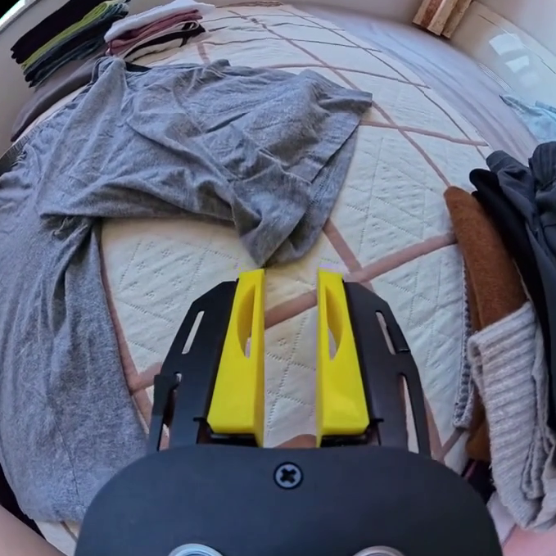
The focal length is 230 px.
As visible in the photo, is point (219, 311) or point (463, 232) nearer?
point (219, 311)

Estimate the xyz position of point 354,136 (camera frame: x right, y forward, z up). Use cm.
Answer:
(7.5, 20.4, 14.7)

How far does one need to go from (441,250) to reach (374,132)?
150 millimetres

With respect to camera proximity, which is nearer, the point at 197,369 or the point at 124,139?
the point at 197,369

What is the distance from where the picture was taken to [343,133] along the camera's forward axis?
199mm

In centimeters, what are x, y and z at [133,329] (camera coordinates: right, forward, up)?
(-9.5, 13.1, -3.1)

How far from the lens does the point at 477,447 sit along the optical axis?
0.091 m

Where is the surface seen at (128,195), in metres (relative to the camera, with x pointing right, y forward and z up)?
(-0.109, 0.145, 0.063)

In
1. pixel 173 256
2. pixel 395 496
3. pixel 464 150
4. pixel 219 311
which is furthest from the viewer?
pixel 464 150

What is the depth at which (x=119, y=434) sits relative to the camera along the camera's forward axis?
0.344 feet

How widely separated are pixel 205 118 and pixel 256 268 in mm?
166

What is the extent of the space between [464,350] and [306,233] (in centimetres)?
15.9

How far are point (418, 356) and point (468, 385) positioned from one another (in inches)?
2.33

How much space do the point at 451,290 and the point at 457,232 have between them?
0.052 metres

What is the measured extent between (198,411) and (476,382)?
0.156m

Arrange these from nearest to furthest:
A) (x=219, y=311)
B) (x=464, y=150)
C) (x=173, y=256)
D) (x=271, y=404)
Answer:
(x=219, y=311), (x=271, y=404), (x=173, y=256), (x=464, y=150)

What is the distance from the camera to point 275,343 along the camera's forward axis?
0.136m

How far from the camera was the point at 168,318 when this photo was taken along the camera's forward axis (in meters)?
0.135

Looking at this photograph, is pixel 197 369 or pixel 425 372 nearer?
pixel 197 369

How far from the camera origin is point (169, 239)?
0.152m

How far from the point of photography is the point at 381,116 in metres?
0.231

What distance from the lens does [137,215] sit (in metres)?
0.149

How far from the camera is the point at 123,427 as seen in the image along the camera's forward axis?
107 mm
